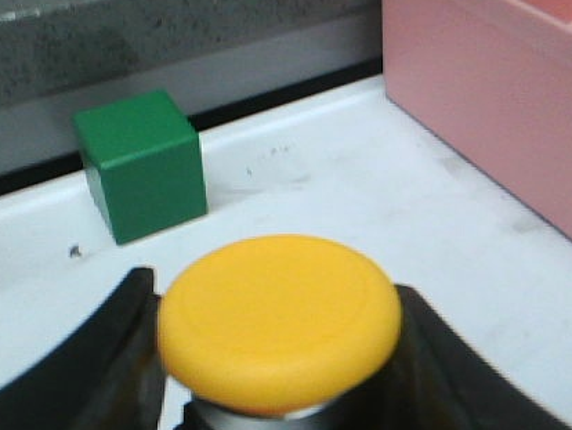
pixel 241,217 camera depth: 34.3 cm.
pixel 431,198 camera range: 35.0 cm.
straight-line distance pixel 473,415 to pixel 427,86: 31.4 cm.
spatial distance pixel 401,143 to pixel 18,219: 21.0 cm.
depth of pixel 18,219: 34.3 cm.
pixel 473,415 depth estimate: 8.0 cm.
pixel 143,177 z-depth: 31.1 cm.
